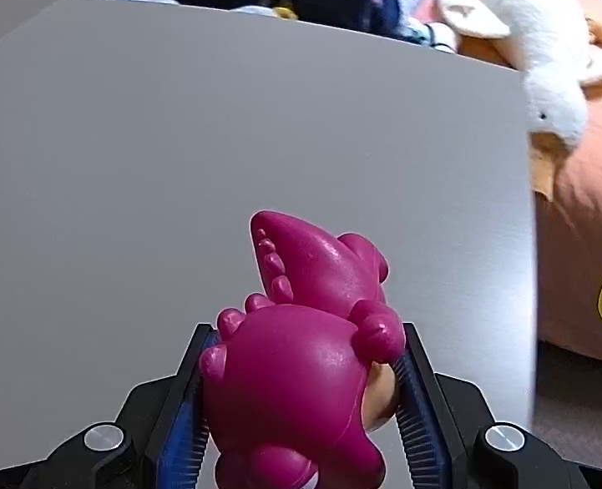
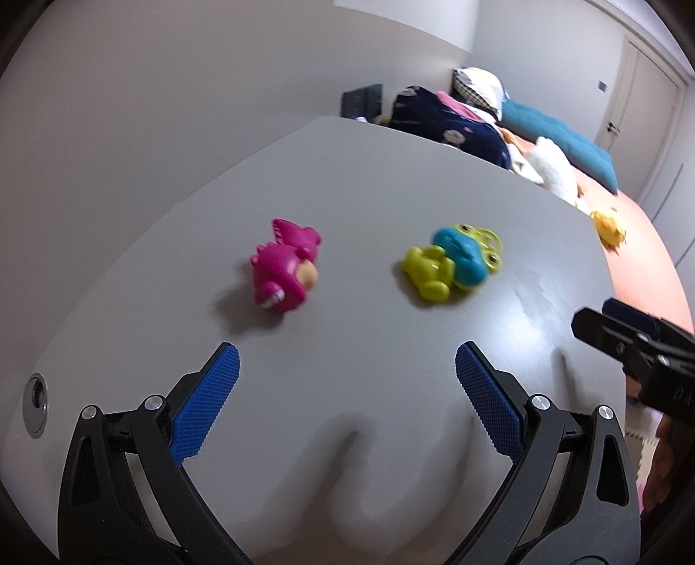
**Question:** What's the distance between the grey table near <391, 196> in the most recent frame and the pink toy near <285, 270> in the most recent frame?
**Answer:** Taking depth into account, the grey table near <391, 196> in the most recent frame and the pink toy near <285, 270> in the most recent frame are 0.16 m apart.

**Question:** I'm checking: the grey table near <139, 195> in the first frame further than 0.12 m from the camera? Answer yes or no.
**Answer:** yes

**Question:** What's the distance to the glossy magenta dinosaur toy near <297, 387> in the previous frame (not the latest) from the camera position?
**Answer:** The camera is separated from the glossy magenta dinosaur toy near <297, 387> in the previous frame (not the latest) by 0.08 m.

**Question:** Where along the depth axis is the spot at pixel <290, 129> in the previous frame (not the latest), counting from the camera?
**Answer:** The spot at pixel <290, 129> in the previous frame (not the latest) sits 0.33 m from the camera.

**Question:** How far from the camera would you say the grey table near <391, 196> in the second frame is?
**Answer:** Looking through the camera, the grey table near <391, 196> in the second frame is about 0.26 m away.

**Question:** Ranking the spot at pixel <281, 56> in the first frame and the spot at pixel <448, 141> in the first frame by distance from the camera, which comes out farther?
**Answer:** Of the two, the spot at pixel <281, 56> in the first frame and the spot at pixel <448, 141> in the first frame, the farther is the spot at pixel <281, 56> in the first frame.

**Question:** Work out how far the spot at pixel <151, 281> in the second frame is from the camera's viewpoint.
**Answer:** The camera sees the spot at pixel <151, 281> in the second frame at a depth of 0.18 m.

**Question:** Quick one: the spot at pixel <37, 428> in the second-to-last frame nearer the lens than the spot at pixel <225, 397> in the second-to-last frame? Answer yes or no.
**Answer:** no

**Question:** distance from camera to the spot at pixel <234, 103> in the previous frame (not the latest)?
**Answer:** The depth of the spot at pixel <234, 103> in the previous frame (not the latest) is 0.35 m.

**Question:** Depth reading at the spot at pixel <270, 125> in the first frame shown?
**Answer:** Looking through the camera, the spot at pixel <270, 125> in the first frame shown is about 0.33 m away.

